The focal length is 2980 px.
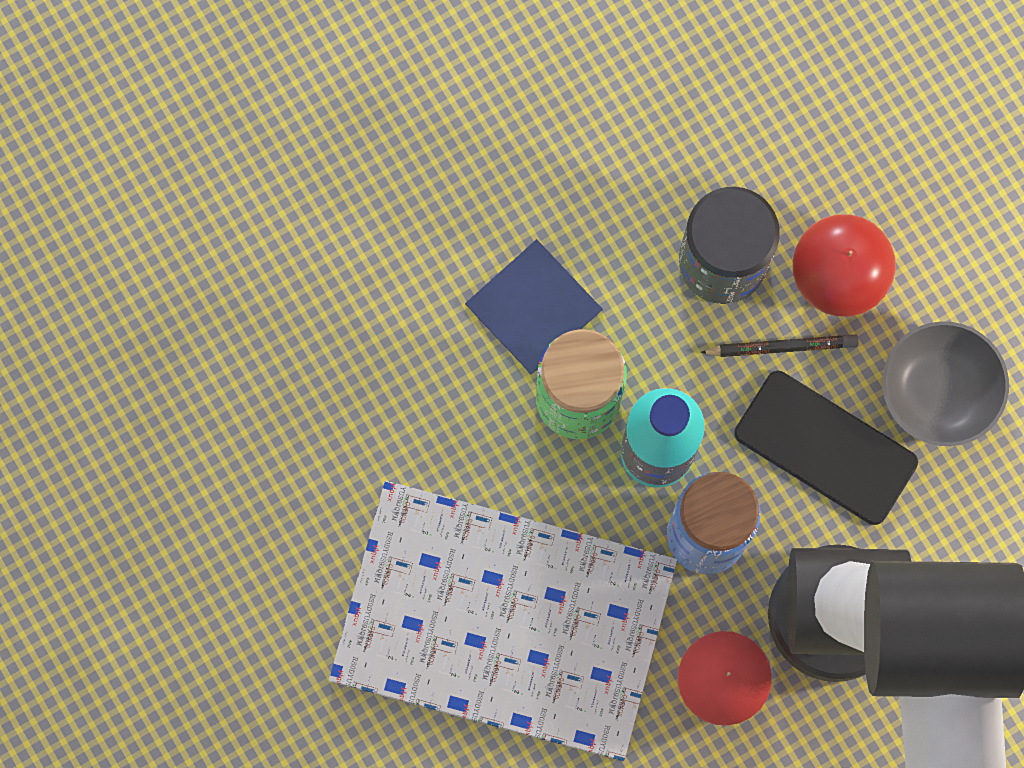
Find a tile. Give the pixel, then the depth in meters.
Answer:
(532, 304), 2.455 meters

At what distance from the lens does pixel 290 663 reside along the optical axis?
240.5cm

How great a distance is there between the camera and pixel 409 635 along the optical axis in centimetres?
239.4

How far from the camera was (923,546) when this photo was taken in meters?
2.425

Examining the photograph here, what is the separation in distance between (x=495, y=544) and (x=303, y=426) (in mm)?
187

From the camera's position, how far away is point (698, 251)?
235.5 cm

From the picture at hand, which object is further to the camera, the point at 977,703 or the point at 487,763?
the point at 487,763

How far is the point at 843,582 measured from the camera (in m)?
2.138

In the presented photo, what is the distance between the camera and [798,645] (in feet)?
7.497

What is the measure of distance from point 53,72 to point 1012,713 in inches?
37.43

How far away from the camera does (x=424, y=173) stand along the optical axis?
2.478 metres

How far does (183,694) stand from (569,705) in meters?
0.311

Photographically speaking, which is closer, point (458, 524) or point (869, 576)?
point (869, 576)

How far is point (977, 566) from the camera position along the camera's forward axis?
1802mm

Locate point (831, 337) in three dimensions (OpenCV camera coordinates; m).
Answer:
(0.262, -0.038, 2.447)

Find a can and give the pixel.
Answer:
(728,244)

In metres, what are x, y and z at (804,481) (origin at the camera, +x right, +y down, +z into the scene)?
(0.238, 0.079, 2.427)

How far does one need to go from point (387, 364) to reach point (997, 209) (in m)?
0.523
